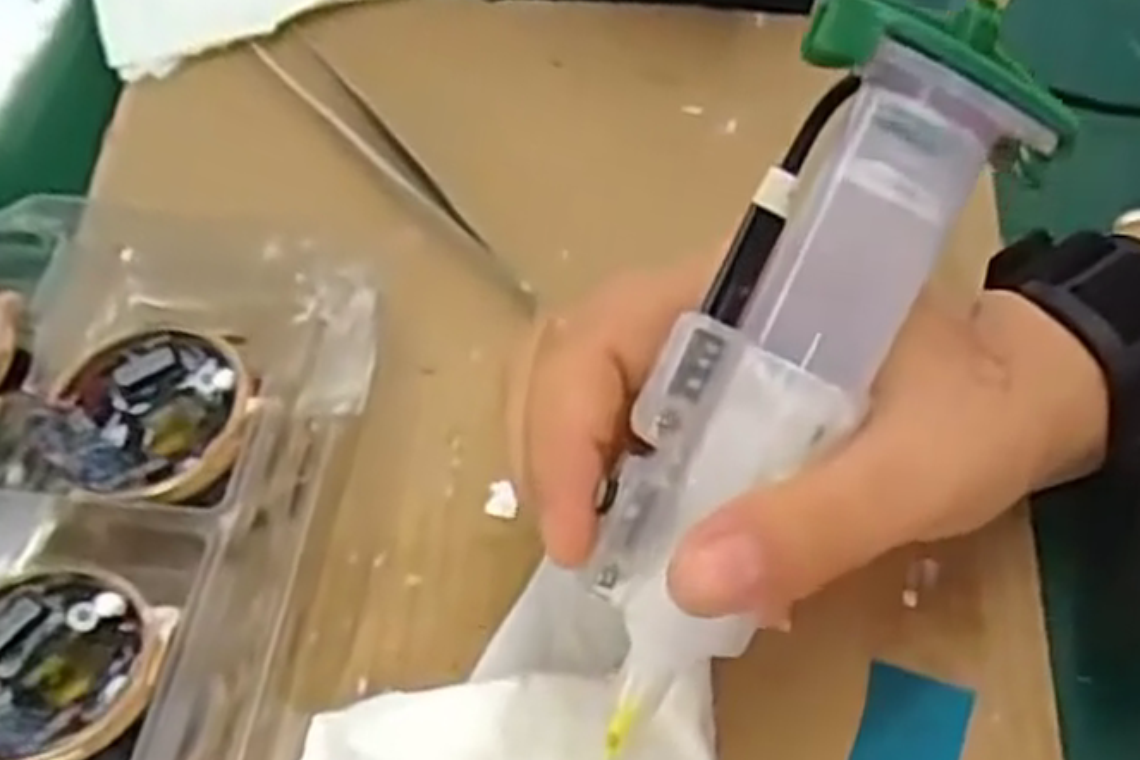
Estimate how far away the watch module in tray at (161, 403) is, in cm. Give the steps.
Endpoints: (48, 407), (249, 407)
True size ~ 4.4 cm
Size in the image = 249 - 48 = 201 px
Focal length ~ 1260 px
Distance = focal length * true size / size in the image = 1260 * 4.4 / 201 = 27.6 cm
